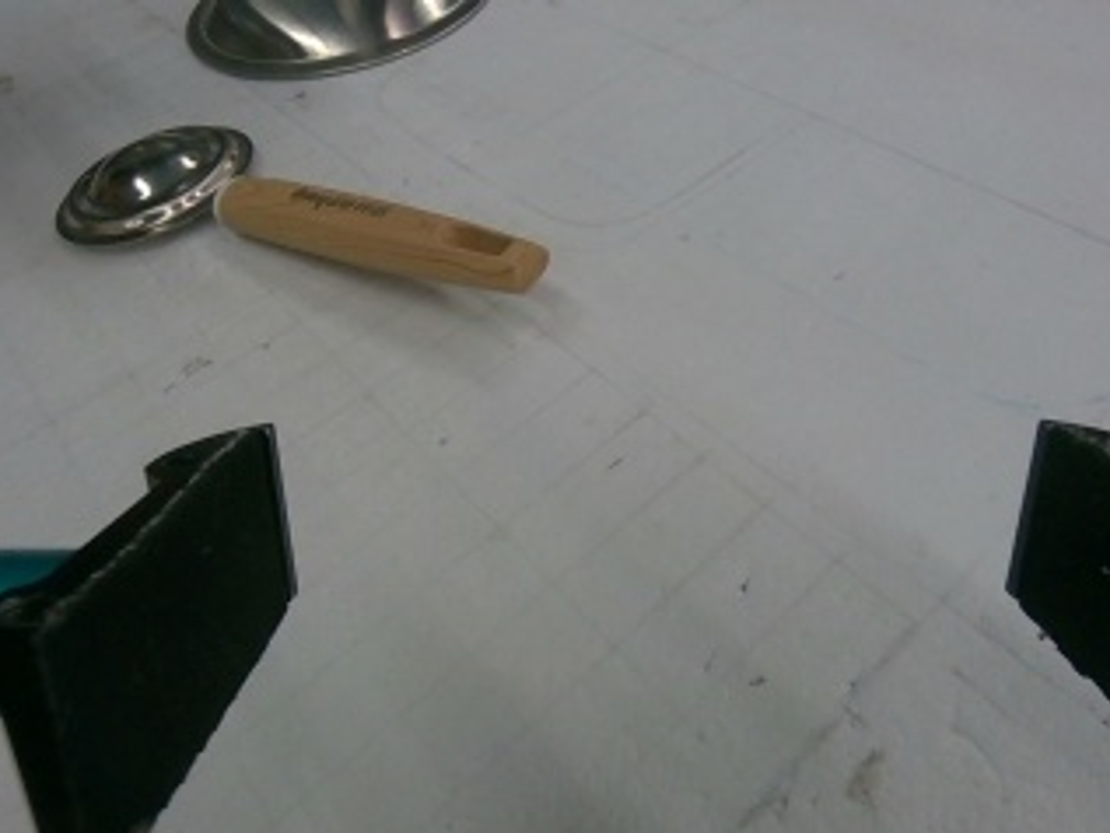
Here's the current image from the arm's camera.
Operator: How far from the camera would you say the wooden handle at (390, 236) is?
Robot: 21.0 centimeters
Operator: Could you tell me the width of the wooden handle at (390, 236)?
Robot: 1.8 centimeters
